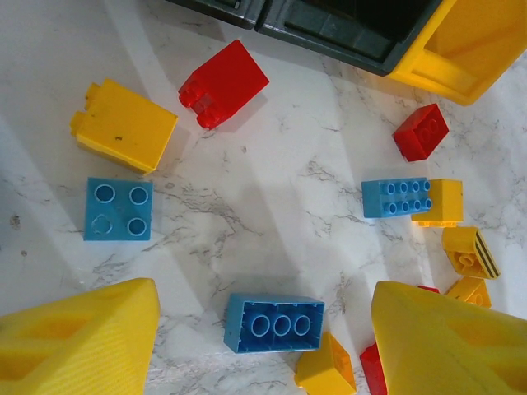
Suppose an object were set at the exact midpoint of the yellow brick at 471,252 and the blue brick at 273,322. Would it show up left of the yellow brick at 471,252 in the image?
yes
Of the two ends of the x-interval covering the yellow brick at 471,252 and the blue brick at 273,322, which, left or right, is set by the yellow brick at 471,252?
right
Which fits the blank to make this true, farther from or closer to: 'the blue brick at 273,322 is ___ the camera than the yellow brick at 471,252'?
closer to
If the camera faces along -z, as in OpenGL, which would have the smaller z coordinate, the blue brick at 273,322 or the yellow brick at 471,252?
the yellow brick
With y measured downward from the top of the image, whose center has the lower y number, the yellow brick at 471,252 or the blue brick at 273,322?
the yellow brick
